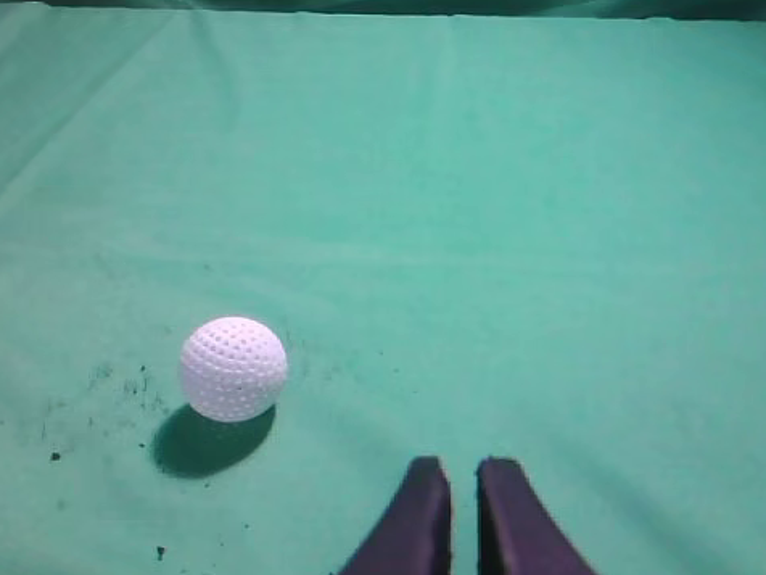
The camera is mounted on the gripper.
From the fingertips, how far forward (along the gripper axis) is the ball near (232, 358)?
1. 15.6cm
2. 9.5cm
1.
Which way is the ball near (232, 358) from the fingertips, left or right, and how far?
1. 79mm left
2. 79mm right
1.
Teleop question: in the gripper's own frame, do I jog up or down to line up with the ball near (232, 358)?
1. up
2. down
2.
